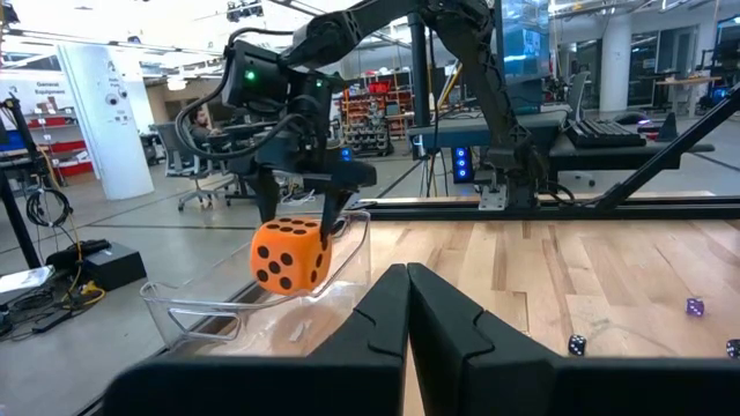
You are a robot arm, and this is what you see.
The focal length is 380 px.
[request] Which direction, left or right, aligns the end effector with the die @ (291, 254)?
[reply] left
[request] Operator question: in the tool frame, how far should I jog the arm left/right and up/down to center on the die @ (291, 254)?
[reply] left: 11.1 centimetres; down: 15.0 centimetres
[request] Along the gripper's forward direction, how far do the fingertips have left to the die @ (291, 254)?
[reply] 31.6 centimetres
